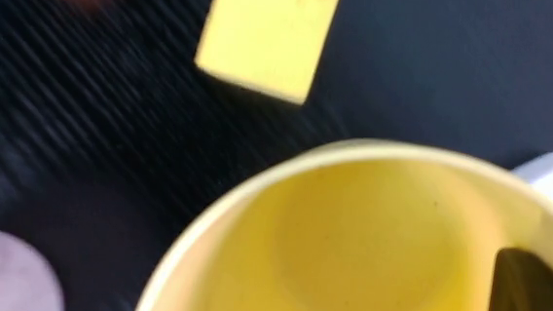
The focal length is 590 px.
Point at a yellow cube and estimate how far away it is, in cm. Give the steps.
Pixel: (274, 5)
Edges: (211, 5), (323, 41)
Span in the image = sqrt((323 - 211)^2 + (41 - 5)^2) = 118 px
Physical span: about 4.1 cm
Depth = focal length * physical span / span in the image = 590 * 4.1 / 118 = 20.5 cm
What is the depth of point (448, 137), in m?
0.215
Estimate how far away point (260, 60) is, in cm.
20.7
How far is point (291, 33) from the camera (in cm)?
20.7
